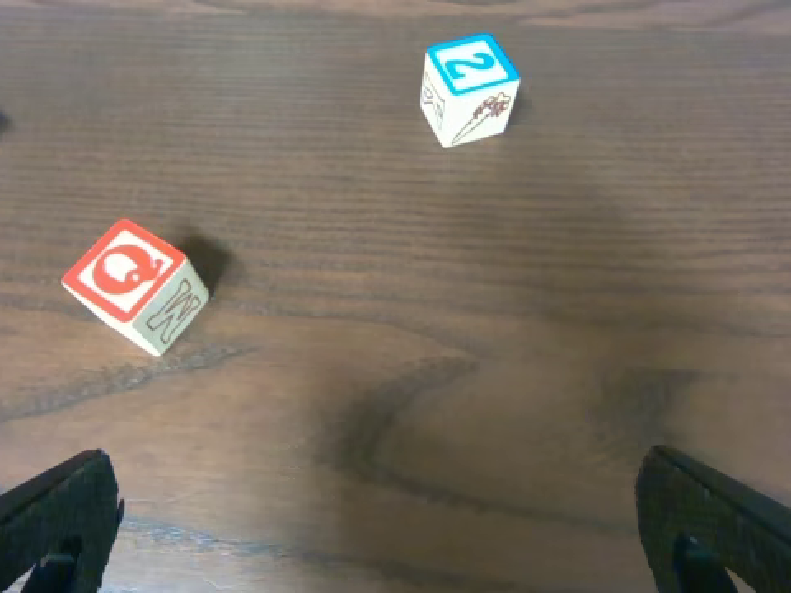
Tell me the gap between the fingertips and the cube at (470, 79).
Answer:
about 6.6 inches
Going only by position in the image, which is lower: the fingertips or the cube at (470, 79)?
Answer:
the fingertips
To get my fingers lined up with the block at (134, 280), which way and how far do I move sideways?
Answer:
left by 3.0 inches
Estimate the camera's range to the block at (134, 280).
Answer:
about 6.7 inches
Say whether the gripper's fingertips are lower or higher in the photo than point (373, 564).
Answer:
higher
